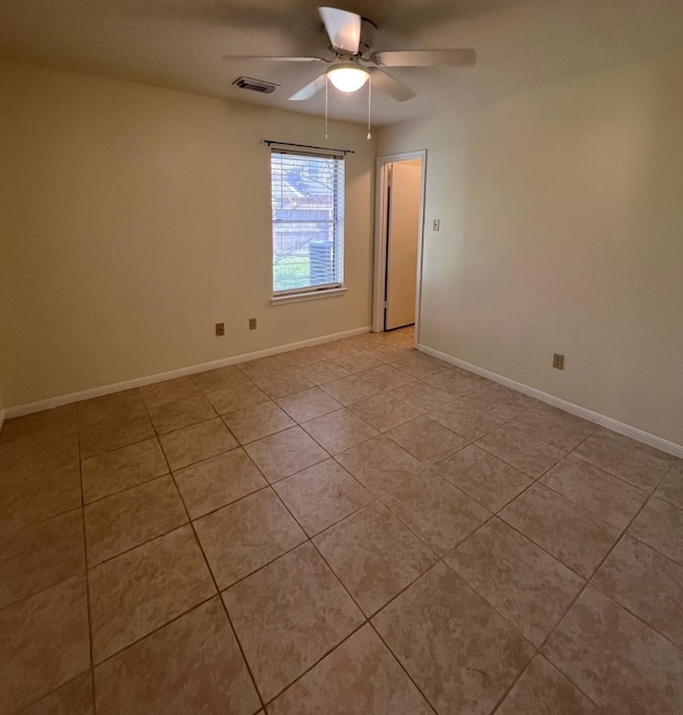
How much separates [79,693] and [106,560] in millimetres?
542

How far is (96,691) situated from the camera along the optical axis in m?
1.23

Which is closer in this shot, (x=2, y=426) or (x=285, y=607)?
(x=285, y=607)

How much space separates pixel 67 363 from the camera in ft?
10.1

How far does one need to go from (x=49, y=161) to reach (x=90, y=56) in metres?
0.74

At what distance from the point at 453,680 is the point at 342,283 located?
3836 mm

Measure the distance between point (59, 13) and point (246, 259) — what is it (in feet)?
6.74

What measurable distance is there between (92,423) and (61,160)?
6.10 ft

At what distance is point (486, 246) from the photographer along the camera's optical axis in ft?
11.5

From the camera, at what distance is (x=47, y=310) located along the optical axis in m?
2.92

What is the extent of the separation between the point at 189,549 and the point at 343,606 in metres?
0.73

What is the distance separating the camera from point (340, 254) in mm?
4495

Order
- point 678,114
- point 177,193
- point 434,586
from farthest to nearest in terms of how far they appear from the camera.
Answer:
point 177,193
point 678,114
point 434,586

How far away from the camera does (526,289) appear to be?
325 centimetres

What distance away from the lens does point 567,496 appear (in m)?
2.14

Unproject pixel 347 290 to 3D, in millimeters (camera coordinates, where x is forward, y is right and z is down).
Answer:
(4645, 69, -783)

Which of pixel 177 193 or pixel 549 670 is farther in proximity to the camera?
pixel 177 193

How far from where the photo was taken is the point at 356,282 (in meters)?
4.72

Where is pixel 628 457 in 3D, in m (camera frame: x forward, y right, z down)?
(2.51, 1.81, 0.63)

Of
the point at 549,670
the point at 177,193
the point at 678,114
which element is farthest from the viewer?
the point at 177,193

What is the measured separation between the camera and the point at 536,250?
3.12 meters

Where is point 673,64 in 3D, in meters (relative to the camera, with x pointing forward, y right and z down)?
(2.26, 1.87, -1.65)

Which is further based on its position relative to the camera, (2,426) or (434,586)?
(2,426)
